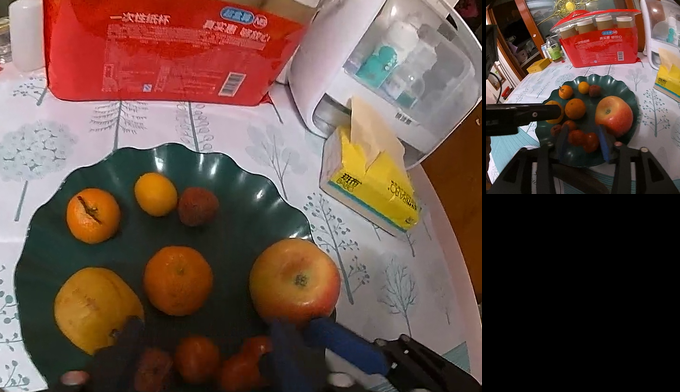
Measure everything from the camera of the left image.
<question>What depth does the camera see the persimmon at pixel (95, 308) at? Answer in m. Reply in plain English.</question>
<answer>Depth: 0.126 meters.</answer>
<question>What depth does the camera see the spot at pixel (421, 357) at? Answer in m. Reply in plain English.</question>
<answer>Depth: 0.136 meters.</answer>
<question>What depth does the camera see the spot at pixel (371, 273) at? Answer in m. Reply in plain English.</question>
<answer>Depth: 0.297 meters.</answer>
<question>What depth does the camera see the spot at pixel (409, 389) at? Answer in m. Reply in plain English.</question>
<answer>Depth: 0.120 meters.</answer>
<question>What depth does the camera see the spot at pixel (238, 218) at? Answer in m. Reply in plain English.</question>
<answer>Depth: 0.257 meters.</answer>
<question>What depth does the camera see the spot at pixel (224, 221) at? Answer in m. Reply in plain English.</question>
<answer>Depth: 0.249 meters.</answer>
